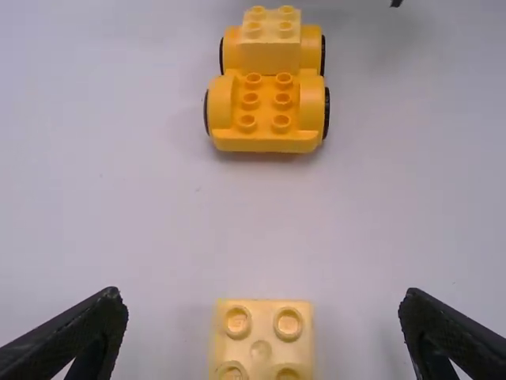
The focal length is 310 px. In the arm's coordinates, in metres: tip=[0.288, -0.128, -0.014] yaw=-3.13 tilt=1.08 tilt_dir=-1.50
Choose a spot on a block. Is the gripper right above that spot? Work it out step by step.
Block: pixel (265, 348)
Spot straight below the gripper: (264, 311)
Offset right in the image ≈ 0.000 m
Offset up in the image ≈ -0.011 m
Image right, in the arm's axes = (cos(yaw), sin(yaw)) = (cos(-3.13), sin(-3.13)) = (-1.000, -0.012)
Image up, in the arm's axes = (-sin(yaw), cos(yaw)) = (0.012, -1.000)
Move = offset right * image right + offset up * image up = 0.000 * (-1.000, -0.012) + (-0.011) * (0.012, -1.000) = (0.000, 0.011) m
Target = tip + move = (0.288, -0.128) + (0.000, 0.011) = (0.288, -0.117) m
Length of the move = sqrt(0.000^2 + 0.011^2) = 0.011 m
Lined up (within 0.02 m)? 0.011 < 0.02, so yes
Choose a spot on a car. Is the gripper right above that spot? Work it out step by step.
Car: pixel (268, 134)
Spot straight below the gripper: (264, 311)
Offset right in the image ≈ 0.003 m
Offset up in the image ≈ 0.079 m
Image right, in the arm's axes = (cos(yaw), sin(yaw)) = (cos(-3.13), sin(-3.13)) = (-1.000, -0.012)
Image up, in the arm's axes = (-sin(yaw), cos(yaw)) = (0.012, -1.000)
Move = offset right * image right + offset up * image up = 0.003 * (-1.000, -0.012) + 0.079 * (0.012, -1.000) = (-0.002, -0.079) m
Target = tip + move = (0.288, -0.128) + (-0.002, -0.079) = (0.286, -0.207) m
Length of the move = sqrt((-0.002)^2 + (-0.079)^2) = 0.079 m
Lined up (within 0.02 m)? 0.079 >= 0.02, so no
